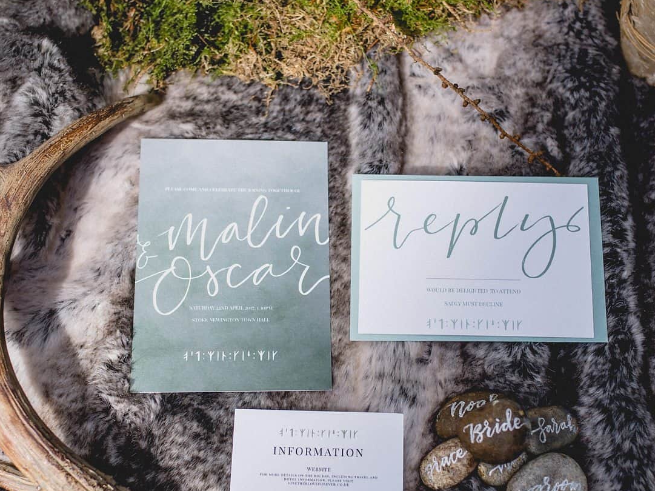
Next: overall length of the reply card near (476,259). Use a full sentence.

The object referred to as the reply card near (476,259) is roughly 6.8 in long.

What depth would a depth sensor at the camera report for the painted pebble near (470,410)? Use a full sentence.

The painted pebble near (470,410) sits 21.2 in from the camera.

